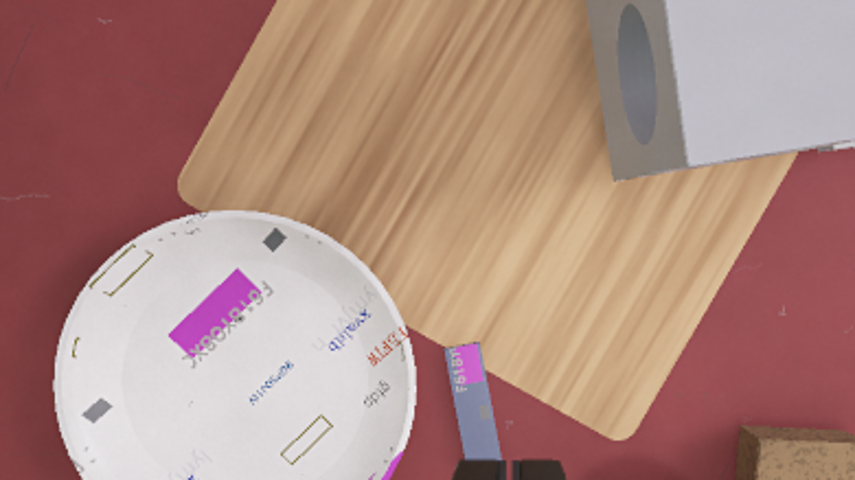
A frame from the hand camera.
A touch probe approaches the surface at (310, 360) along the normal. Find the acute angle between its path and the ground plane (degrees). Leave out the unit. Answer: 90
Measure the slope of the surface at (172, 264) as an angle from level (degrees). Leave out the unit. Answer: 22
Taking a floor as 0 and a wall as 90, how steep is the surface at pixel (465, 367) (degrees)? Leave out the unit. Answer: 0
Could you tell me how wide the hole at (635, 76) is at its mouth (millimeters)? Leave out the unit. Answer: 45
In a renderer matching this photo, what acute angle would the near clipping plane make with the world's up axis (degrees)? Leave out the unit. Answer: 88
